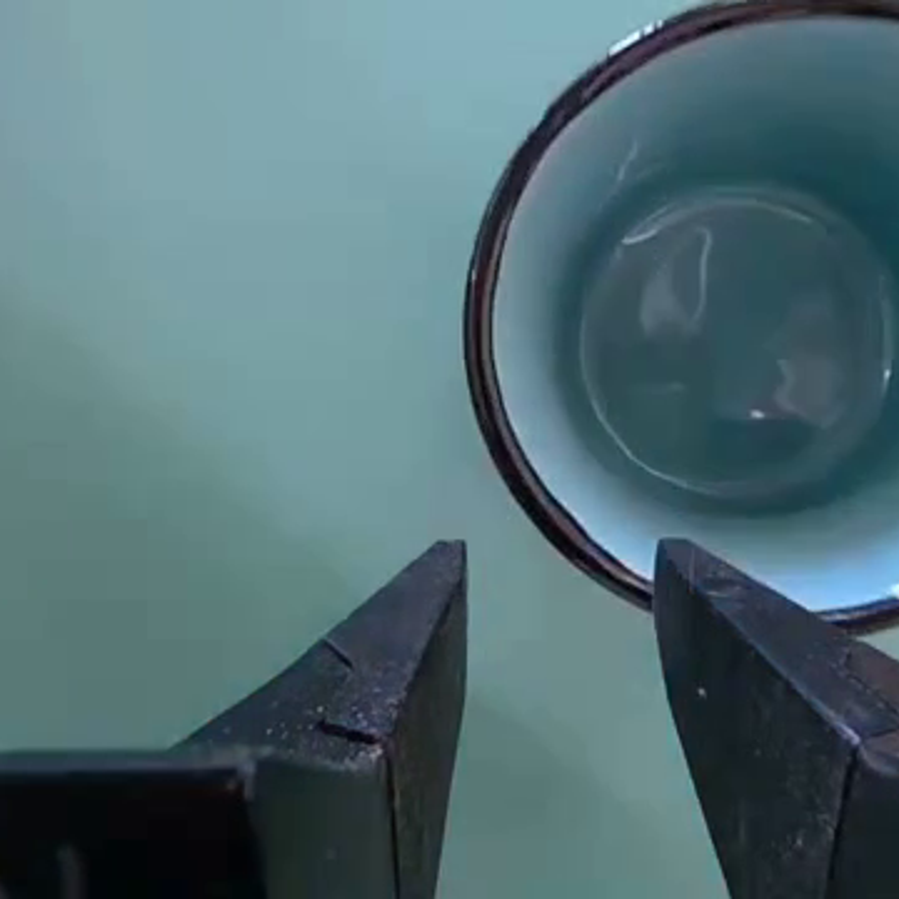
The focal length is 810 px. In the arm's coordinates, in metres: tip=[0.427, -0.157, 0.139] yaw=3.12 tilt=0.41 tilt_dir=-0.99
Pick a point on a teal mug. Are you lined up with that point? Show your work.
Teal mug: pixel (805, 315)
Spot straight below the gripper: (611, 544)
Offset right in the picture ≈ 0.042 m
Offset up in the picture ≈ 0.051 m
Picture right, in the arm's axes = (cos(yaw), sin(yaw)) = (cos(3.12), sin(3.12)) = (-1.000, 0.022)
Picture up, in the arm's axes = (-sin(yaw), cos(yaw)) = (-0.022, -1.000)
Move = offset right * picture right + offset up * picture up = 0.042 * (-1.000, 0.022) + 0.051 * (-0.022, -1.000) = (-0.043, -0.050) m
Target = tip + move = (0.427, -0.157) + (-0.043, -0.050) = (0.384, -0.207) m
Length of the move = sqrt((-0.043)^2 + (-0.050)^2) = 0.066 m
Lined up (within 0.02 m)? 0.066 >= 0.02, so no
